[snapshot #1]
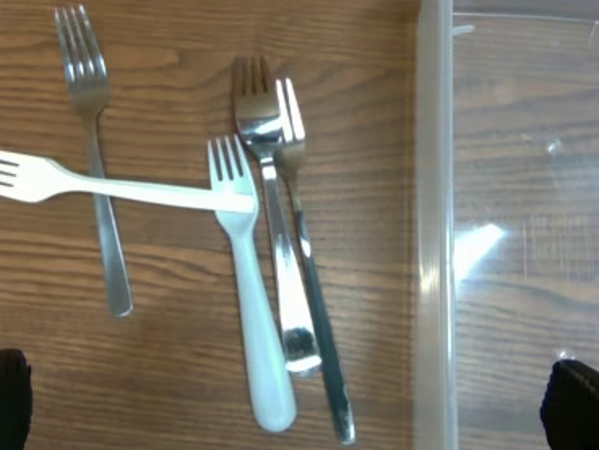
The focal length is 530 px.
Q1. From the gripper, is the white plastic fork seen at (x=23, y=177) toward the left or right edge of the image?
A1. left

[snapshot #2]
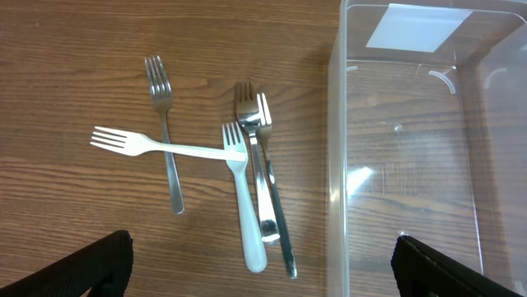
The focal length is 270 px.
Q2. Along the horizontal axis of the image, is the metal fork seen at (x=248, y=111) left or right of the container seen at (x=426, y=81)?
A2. left

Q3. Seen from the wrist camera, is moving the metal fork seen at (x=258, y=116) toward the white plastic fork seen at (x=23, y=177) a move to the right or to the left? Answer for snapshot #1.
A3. left

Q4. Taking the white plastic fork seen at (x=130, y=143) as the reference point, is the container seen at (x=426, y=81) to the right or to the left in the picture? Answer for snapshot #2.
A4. right

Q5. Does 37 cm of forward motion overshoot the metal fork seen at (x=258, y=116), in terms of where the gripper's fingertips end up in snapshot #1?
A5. yes

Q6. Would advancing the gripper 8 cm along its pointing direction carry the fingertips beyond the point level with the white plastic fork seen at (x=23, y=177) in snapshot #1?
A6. no

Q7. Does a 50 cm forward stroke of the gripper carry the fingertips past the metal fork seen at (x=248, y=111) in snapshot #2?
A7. yes

